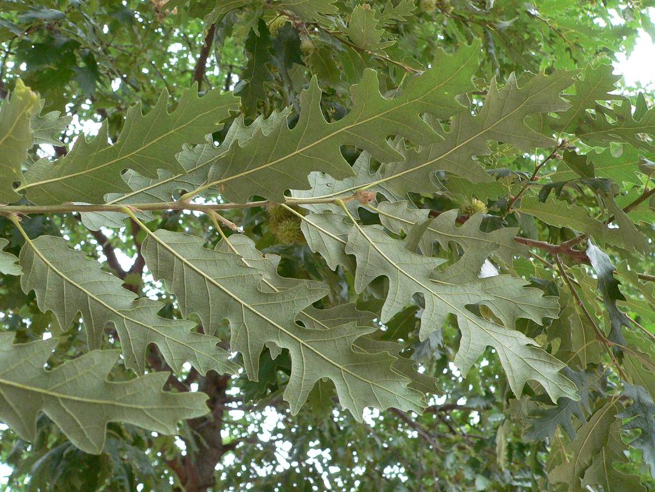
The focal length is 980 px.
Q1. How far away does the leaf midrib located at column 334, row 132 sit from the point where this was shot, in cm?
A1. 35.8 centimetres

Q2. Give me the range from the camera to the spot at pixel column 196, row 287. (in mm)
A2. 361 millimetres

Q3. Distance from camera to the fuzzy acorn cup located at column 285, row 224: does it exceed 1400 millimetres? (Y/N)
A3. N

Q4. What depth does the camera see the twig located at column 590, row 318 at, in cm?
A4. 45.9 centimetres

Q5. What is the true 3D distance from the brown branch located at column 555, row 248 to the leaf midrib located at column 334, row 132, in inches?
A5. 6.0 inches

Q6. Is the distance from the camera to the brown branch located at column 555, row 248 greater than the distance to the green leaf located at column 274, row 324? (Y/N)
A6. Y

